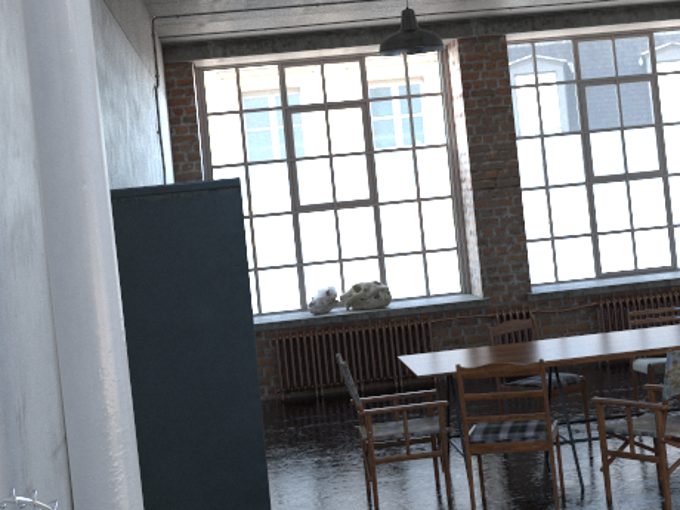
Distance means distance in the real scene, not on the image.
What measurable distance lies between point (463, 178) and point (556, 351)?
5647mm

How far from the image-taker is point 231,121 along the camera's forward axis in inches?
587

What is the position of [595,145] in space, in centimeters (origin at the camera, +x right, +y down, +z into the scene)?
(300, -128, 1528)

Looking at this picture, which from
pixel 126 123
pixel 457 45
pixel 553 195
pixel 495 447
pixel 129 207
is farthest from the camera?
pixel 553 195

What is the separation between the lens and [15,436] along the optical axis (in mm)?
3146

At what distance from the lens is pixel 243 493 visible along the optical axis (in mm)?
5381

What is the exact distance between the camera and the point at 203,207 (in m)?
5.32

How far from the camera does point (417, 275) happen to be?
15.2 metres

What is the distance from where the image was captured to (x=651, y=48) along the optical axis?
1526cm

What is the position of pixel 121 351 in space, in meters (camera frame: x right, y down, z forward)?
(-0.48, 0.21, 2.94)

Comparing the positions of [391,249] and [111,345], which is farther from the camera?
[391,249]

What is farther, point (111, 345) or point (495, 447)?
point (495, 447)

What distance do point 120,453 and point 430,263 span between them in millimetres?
12351

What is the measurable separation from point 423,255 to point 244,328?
9.88 m

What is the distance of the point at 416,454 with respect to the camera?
9173 mm

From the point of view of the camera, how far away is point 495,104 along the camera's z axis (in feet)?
47.1

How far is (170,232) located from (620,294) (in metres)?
10.0

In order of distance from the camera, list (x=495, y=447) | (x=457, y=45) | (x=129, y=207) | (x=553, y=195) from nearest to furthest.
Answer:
(x=129, y=207)
(x=495, y=447)
(x=457, y=45)
(x=553, y=195)

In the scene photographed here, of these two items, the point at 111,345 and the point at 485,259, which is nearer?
the point at 111,345

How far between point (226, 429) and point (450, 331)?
30.2 feet

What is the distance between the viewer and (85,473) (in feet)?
9.56

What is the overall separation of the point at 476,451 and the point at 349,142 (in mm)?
6926

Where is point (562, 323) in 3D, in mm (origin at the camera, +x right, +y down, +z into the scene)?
(2458, 745, 14541)
